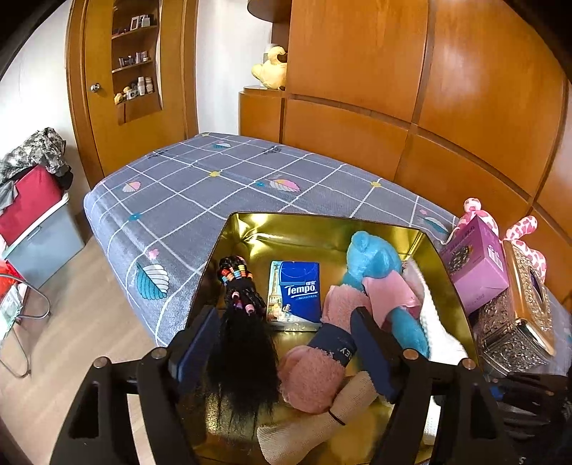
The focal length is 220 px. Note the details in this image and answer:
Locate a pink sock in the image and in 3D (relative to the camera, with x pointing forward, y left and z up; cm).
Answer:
(311, 379), at (14.9, -2.1, -10.2)

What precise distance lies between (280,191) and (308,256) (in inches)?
7.00

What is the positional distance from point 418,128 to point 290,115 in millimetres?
382

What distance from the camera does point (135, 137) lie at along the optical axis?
1.222m

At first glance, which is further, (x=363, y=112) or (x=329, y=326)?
(x=363, y=112)

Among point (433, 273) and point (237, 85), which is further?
point (237, 85)

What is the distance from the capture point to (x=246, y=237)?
0.303 meters

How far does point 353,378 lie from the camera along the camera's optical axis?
151 millimetres

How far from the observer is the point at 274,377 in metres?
0.159

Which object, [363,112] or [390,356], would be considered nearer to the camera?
[390,356]

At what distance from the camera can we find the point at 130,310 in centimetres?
71.7

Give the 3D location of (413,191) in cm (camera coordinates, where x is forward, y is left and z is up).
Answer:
(50.0, -34.4, 15.5)

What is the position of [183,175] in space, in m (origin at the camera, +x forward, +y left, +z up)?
(0.463, 0.240, 0.175)

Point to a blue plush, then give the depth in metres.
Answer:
[372,258], 0.199 metres

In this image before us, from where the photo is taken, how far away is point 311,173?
0.485 meters

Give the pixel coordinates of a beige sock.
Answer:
[322,426]

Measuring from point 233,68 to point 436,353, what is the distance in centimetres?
170.8

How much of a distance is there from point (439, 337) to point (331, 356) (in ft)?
0.290

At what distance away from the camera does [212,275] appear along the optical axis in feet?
0.723

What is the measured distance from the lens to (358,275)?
211 millimetres

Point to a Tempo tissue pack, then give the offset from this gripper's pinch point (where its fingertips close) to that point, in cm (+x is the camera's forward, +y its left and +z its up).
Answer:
[297, 290], offset (8.6, -1.3, -0.6)

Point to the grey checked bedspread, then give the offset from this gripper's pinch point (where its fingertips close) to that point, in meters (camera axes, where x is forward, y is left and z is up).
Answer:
(215, 186), offset (0.296, 0.143, 0.165)

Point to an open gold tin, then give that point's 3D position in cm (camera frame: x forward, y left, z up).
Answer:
[322, 219], at (28.0, -4.9, 3.9)
